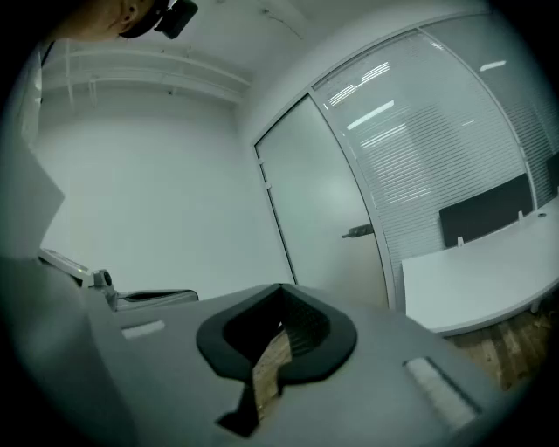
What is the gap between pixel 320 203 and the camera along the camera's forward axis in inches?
40.94

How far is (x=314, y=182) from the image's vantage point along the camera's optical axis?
1055mm

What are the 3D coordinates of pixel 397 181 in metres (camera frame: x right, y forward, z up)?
(0.712, 0.638, 0.249)

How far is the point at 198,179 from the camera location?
1220 mm

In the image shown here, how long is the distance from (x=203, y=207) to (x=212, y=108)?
172.0 cm

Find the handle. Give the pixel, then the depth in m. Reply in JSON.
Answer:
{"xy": [356, 231], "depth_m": 0.865}

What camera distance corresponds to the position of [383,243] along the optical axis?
0.727m

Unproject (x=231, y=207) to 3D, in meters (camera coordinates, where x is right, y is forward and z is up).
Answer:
(-0.546, 1.378, 0.156)

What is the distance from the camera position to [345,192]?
89.4 cm

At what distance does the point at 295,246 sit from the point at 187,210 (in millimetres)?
1094

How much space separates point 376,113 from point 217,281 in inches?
72.64

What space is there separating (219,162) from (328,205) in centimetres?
133.6

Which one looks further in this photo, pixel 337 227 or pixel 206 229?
pixel 206 229

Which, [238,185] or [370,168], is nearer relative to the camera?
[370,168]

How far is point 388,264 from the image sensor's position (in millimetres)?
710

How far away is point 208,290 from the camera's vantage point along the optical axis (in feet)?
3.297

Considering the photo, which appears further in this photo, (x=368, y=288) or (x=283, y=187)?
(x=283, y=187)

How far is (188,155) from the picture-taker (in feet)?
3.920
